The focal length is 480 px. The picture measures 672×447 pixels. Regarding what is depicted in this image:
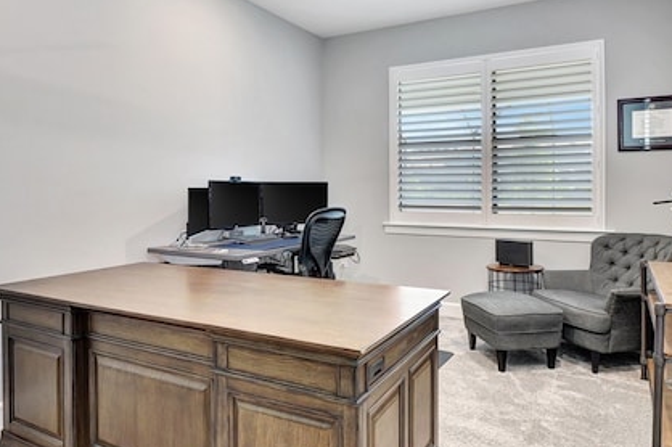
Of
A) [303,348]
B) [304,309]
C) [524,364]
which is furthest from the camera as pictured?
[524,364]

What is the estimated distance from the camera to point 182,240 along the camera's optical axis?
3.70m

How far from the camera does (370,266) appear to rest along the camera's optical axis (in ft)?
17.2

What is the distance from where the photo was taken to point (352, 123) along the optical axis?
5.31 metres

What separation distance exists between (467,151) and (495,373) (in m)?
2.22

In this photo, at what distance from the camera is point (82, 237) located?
9.88 ft

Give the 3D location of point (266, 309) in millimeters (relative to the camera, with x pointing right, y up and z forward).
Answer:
(-264, -319, 1825)

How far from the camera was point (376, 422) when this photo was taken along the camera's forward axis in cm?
156

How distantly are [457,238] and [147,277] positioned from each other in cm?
313

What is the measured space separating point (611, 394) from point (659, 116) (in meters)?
2.33

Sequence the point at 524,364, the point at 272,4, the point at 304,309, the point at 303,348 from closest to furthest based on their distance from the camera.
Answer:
the point at 303,348
the point at 304,309
the point at 524,364
the point at 272,4

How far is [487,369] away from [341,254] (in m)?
1.62

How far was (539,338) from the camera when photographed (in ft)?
11.0

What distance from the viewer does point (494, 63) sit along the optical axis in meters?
4.50

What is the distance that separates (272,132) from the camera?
185 inches

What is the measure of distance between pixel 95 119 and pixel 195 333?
1990mm

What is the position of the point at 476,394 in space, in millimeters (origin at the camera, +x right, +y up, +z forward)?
(854, -1036, 3011)

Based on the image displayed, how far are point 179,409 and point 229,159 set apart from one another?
271 cm

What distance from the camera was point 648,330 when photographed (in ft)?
11.0

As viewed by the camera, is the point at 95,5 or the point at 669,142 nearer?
the point at 95,5

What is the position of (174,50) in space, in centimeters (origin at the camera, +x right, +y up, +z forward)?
(-123, 132, 358)

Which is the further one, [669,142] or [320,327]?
[669,142]

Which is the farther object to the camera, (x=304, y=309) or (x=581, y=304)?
(x=581, y=304)
